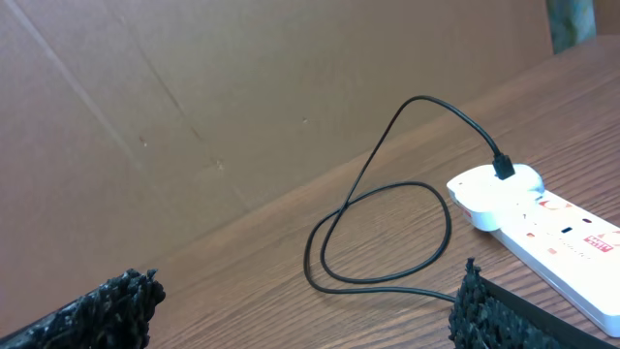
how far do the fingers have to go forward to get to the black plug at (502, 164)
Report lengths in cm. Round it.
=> About 19 cm, forward only.
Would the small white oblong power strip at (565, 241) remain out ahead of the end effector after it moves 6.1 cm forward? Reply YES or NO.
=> YES
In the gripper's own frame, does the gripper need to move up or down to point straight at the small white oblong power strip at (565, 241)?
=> The gripper should go down.
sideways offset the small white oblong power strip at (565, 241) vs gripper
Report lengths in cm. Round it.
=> 20 cm right, approximately.
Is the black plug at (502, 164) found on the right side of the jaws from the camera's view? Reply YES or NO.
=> YES
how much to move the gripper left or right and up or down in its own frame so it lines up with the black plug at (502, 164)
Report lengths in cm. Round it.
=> Shift 17 cm right and 4 cm down.
